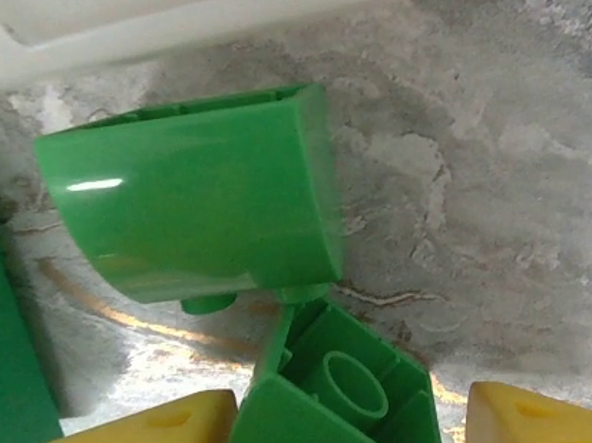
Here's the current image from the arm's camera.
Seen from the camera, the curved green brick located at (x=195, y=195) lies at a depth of 2.7 in.
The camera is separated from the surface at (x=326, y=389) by 3.1 in.
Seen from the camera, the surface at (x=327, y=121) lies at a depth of 3.6 in.
